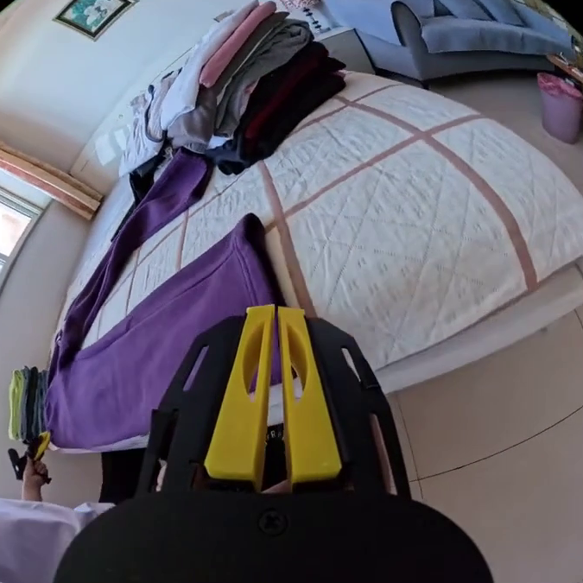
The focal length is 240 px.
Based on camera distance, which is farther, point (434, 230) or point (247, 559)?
point (434, 230)

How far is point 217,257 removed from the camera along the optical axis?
0.249 metres

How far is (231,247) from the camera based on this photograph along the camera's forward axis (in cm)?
23.5

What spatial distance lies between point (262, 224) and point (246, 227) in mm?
26

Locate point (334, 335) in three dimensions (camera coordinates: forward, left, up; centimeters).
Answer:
(10.1, -1.8, -1.8)

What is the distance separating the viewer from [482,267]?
14.0cm

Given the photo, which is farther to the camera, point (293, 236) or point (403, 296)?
point (293, 236)

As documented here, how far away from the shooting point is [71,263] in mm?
1321

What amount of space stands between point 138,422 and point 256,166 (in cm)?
42.0

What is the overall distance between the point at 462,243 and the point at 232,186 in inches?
12.99

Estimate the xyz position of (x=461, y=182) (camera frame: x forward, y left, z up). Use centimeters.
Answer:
(15.7, -13.1, 9.1)

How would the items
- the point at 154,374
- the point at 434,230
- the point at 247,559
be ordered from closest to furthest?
1. the point at 247,559
2. the point at 434,230
3. the point at 154,374

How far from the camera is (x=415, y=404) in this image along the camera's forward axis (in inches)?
21.23

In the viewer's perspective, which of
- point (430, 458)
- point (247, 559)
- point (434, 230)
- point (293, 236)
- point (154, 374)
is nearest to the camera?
point (247, 559)

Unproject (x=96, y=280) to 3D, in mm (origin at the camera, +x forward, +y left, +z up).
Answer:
(536, 527, 57)

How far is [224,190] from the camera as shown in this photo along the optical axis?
377 mm

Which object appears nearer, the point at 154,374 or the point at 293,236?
the point at 293,236

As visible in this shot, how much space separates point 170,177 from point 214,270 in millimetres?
372

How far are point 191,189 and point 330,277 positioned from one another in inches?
15.49

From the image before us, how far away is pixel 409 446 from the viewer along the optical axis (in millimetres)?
495

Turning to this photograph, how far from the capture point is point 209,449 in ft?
0.182

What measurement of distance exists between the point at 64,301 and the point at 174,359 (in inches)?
58.16

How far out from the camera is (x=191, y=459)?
0.052 metres
